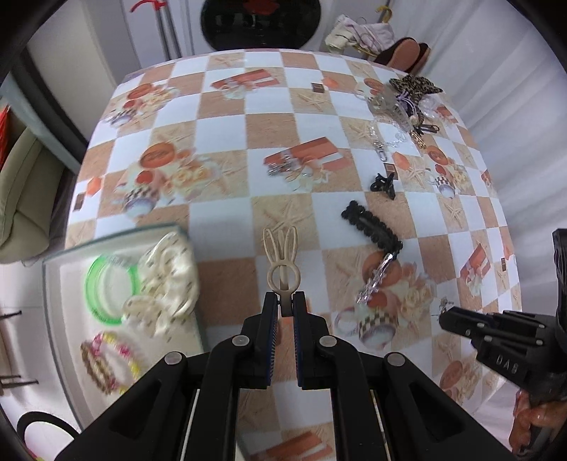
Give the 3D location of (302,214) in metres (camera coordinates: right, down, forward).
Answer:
(0.018, -0.029, 0.228)

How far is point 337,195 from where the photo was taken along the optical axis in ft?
0.79

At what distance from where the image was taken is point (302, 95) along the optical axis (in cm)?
27.7

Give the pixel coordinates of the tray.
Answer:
(53, 284)

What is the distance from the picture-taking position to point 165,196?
0.702 feet

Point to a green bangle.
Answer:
(103, 284)

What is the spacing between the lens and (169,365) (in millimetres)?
61

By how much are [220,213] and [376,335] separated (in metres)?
0.21

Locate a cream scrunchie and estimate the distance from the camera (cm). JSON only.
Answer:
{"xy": [167, 280], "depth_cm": 14.7}

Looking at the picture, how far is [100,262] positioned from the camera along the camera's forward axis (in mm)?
180

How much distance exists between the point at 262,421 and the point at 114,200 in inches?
11.86

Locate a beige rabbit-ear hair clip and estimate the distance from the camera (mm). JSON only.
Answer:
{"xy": [282, 262], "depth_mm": 129}

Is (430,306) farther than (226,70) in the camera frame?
No

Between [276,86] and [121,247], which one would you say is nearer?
[121,247]

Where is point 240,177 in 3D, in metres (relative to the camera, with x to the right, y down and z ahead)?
(-0.050, -0.072, 0.230)

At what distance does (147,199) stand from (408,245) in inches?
12.27

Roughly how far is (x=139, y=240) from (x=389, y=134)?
1.191 ft

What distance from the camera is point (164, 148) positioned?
0.23m

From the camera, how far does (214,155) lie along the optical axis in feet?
0.77

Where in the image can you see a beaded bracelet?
(103,363)

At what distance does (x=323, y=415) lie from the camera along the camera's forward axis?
0.18m

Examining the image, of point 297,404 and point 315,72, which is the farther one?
point 315,72
